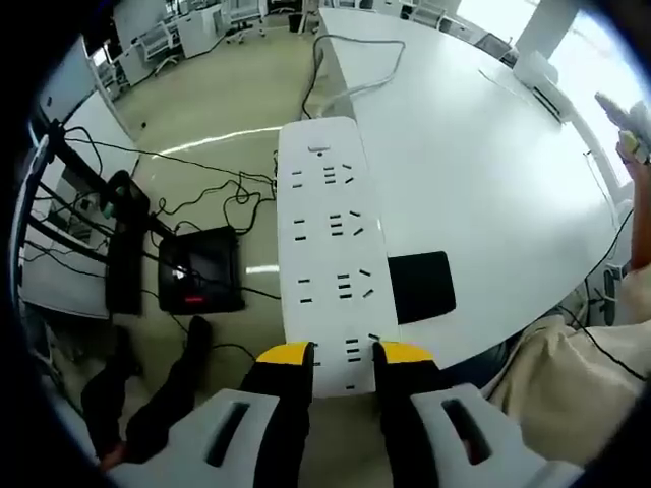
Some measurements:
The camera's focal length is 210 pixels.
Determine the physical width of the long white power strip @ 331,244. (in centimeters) 7.2cm
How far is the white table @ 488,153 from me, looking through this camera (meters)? 0.223m
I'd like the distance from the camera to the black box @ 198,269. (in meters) 0.768m
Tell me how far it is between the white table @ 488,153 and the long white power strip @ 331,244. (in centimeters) 25.8cm
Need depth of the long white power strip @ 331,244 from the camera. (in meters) 0.143m
